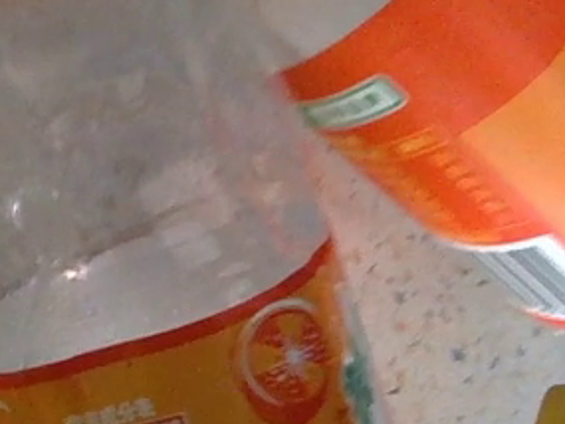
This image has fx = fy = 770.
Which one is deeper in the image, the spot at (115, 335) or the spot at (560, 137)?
The spot at (560, 137), it's more distant.

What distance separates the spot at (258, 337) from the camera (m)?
It's 0.088 metres away.

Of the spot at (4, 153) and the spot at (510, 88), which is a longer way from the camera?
My answer is the spot at (510, 88).

